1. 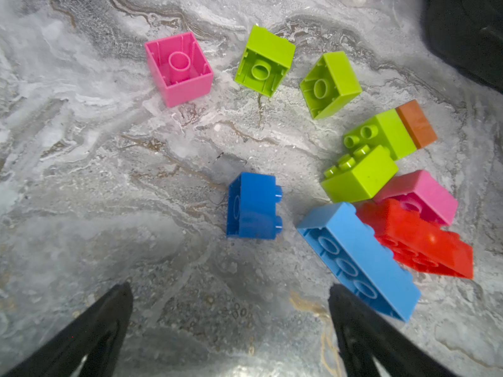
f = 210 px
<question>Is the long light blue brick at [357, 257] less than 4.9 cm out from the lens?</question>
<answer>No.</answer>
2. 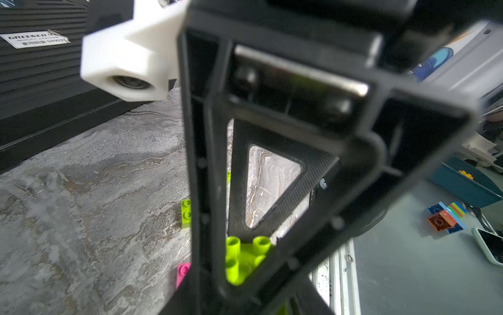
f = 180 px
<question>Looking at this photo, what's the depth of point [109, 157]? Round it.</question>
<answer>27 cm.</answer>
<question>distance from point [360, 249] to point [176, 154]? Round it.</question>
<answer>37 cm.</answer>
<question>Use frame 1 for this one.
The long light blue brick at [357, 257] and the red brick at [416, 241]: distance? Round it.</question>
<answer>4 cm.</answer>
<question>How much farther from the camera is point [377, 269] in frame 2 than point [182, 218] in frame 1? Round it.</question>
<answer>18 cm.</answer>
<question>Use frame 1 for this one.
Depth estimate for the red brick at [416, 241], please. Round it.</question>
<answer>14 cm.</answer>
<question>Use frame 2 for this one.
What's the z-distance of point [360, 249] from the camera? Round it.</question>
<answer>32 cm.</answer>
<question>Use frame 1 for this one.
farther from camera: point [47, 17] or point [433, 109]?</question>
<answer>Point [433, 109].</answer>
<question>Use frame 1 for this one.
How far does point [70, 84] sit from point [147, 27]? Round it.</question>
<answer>7 cm.</answer>
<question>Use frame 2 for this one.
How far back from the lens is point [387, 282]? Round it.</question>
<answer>30 cm.</answer>
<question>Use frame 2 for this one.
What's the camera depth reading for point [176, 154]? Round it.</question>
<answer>31 cm.</answer>
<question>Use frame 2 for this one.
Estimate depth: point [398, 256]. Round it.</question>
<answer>34 cm.</answer>
